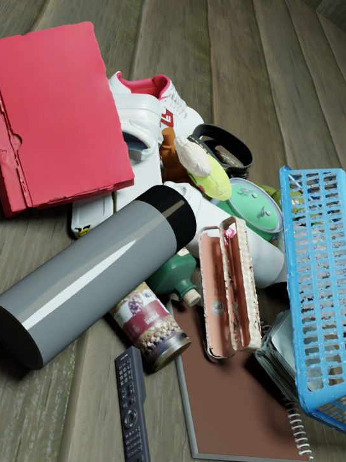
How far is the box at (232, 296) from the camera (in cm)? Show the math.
Edges: (223, 219), (234, 353)
Real span across the line of sight ≈ 17.4 cm
Apparent span = √((234 - 223)² + (353 - 219)²) = 134 px
Focal length ≈ 590 px
Distance = focal length × real span / apparent span = 590 × 17.4 / 134 = 76.6 cm
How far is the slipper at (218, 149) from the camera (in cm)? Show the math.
Edges: (196, 126), (248, 176)
Real span across the line of sight ≈ 12.5 cm
Apparent span = √((248 - 196)² + (176 - 126)²) = 72 px
Distance = focal length × real span / apparent span = 590 × 12.5 / 72 = 102.4 cm
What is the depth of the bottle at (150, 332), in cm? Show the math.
Edges: (125, 296), (173, 359)
Real span across the line of sight ≈ 9.4 cm
Apparent span = √((173 - 125)² + (359 - 296)²) = 79 px
Distance = focal length × real span / apparent span = 590 × 9.4 / 79 = 70.2 cm
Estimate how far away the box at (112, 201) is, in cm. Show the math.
Edges: (70, 213), (159, 155)
Real span across the line of sight ≈ 14.9 cm
Apparent span = √((159 - 70)² + (213 - 155)²) = 106 px
Distance = focal length × real span / apparent span = 590 × 14.9 / 106 = 82.9 cm
